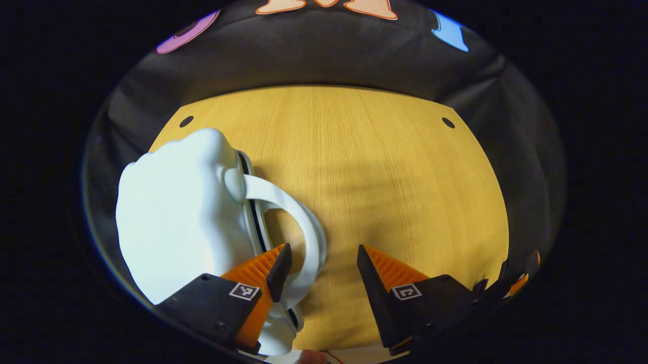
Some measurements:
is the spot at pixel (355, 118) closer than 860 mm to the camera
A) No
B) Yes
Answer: B
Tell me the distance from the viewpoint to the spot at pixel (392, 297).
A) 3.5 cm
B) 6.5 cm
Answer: B
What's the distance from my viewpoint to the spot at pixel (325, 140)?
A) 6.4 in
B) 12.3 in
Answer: B
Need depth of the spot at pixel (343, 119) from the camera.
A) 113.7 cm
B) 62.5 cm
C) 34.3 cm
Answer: C
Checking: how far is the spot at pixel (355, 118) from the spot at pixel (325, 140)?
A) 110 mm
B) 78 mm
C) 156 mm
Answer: A
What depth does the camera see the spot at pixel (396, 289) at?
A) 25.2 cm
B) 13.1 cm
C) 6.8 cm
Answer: C
